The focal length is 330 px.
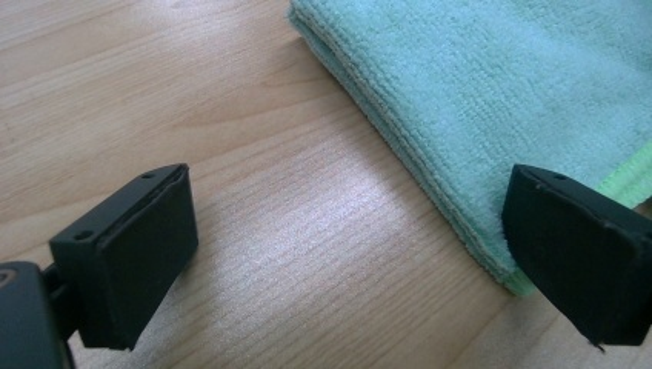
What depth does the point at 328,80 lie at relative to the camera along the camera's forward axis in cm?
12.4

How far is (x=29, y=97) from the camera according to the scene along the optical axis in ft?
0.374

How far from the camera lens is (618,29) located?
4.52 inches

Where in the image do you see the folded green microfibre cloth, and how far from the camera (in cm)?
[508,99], 10.0 cm

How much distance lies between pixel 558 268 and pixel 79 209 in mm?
127

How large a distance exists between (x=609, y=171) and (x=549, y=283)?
5.0 centimetres

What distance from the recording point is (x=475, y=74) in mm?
102

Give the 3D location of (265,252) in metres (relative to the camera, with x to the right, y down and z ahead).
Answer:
(-0.018, 0.020, 0.096)

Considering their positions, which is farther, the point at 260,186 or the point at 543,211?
the point at 260,186

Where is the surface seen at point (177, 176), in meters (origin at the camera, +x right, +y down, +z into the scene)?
(-0.036, -0.002, 0.082)

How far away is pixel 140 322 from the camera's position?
2.63 inches

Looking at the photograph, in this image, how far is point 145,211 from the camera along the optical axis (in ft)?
0.222

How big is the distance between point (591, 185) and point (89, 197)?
149mm

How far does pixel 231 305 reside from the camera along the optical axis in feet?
0.296

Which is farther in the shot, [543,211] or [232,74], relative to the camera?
[232,74]

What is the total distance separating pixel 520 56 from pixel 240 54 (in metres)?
0.097

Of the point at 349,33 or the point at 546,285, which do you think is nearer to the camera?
the point at 546,285

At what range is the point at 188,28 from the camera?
5.16 inches
